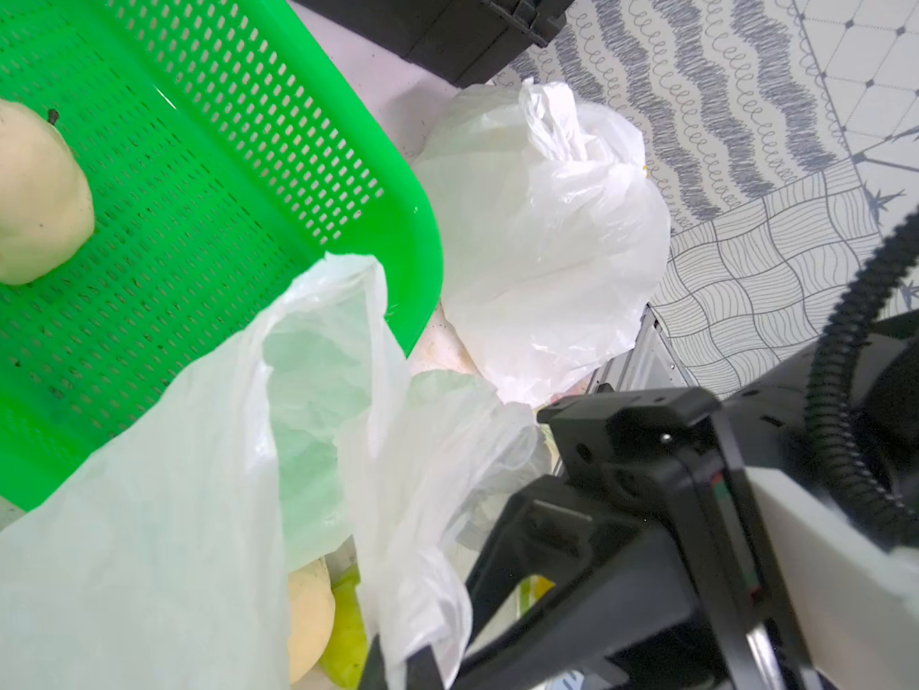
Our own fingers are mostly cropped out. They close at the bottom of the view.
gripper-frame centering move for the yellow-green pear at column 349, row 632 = left by 1.2 in / down by 5.8 in
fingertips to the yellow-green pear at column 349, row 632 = 7.6 in
